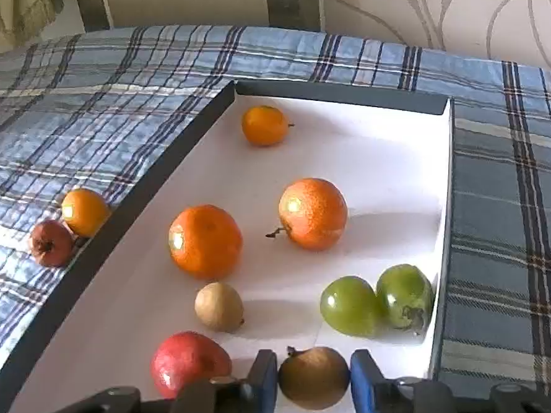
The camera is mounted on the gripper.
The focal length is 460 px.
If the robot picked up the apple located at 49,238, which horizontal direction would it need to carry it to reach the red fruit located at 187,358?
right

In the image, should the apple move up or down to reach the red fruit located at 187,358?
down

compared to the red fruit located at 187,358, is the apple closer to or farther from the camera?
farther

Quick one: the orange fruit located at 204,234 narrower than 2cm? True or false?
False.

